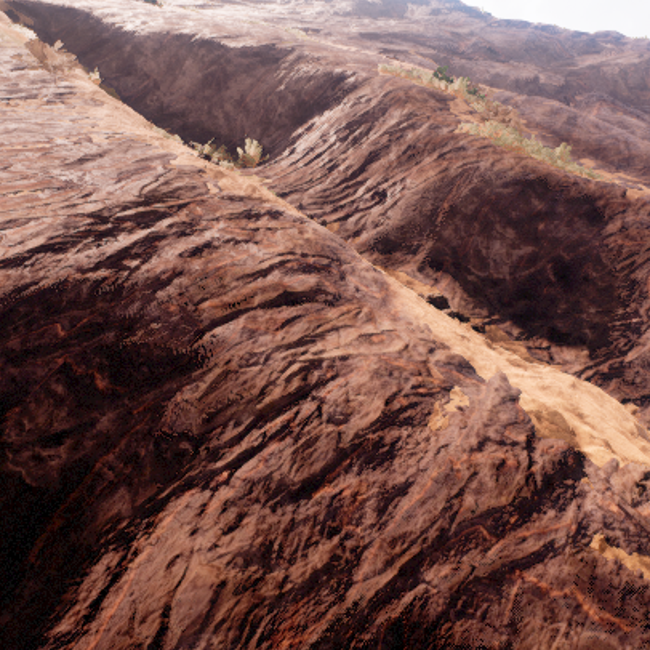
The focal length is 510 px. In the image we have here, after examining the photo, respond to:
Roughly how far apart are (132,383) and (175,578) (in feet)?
4.29

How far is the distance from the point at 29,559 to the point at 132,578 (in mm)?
645

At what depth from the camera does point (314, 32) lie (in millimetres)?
19498

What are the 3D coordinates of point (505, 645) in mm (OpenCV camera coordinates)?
(826, 1487, 2559)

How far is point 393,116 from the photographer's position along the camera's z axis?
10183 millimetres

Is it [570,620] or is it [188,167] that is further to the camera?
[188,167]

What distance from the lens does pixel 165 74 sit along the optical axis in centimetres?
1255

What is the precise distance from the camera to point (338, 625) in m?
2.61

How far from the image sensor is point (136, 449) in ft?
10.8

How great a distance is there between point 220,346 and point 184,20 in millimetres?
13953

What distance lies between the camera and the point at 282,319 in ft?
12.6

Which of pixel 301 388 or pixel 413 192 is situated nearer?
pixel 301 388

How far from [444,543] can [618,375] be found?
482cm

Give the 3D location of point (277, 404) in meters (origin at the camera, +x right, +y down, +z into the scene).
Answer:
(-0.32, 0.51, 3.38)

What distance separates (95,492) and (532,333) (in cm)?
580

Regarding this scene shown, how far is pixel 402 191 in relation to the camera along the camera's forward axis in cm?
844

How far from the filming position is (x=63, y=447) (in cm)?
330

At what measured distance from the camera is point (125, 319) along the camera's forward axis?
372cm

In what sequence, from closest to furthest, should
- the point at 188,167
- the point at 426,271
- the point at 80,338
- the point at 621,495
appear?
the point at 621,495
the point at 80,338
the point at 188,167
the point at 426,271

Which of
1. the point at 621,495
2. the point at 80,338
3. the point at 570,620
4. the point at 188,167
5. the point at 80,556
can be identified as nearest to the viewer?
the point at 570,620

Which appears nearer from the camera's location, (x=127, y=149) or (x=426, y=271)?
(x=127, y=149)

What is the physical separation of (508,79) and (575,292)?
718 inches

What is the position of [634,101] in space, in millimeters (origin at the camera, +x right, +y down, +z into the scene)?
(14436, -10571, 24592)
